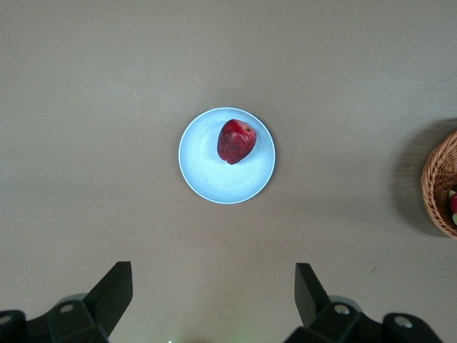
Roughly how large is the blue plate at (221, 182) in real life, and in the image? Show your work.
True size ≈ 20.0 cm
Edges: (227, 107), (227, 204)
Apparent size = 204 - 107 = 97 px
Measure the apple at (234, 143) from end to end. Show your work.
True size ≈ 8.4 cm
Edges: (224, 160), (246, 123)
Apparent size = √((246 - 224)² + (160 - 123)²) = 43 px
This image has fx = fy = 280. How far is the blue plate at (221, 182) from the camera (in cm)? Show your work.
Distance from the camera = focal length × true size / apparent size = 280 × 20.0 / 97 = 57.7 cm
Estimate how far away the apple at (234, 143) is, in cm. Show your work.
Distance from the camera = focal length × true size / apparent size = 280 × 8.4 / 43 = 54.7 cm
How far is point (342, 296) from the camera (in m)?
0.628
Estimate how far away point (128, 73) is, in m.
0.573
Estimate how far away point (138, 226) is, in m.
0.633
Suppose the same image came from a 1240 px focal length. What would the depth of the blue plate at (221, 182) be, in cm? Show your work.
Distance from the camera = focal length × true size / apparent size = 1240 × 20.0 / 97 = 255.7 cm
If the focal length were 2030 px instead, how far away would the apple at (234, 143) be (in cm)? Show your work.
Distance from the camera = focal length × true size / apparent size = 2030 × 8.4 / 43 = 396.6 cm
